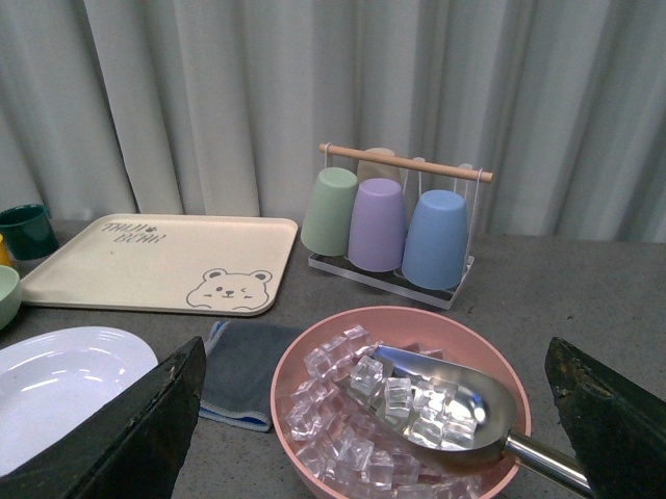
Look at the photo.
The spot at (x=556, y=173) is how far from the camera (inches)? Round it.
Approximately 27 in.
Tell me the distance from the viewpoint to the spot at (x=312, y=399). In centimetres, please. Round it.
Approximately 36 cm.
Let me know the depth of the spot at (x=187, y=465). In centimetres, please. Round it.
Approximately 37 cm.
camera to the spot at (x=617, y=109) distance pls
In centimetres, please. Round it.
Approximately 66 cm.
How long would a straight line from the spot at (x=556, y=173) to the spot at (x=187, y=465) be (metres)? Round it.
Approximately 0.68 m.
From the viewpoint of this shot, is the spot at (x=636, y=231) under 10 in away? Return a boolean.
False
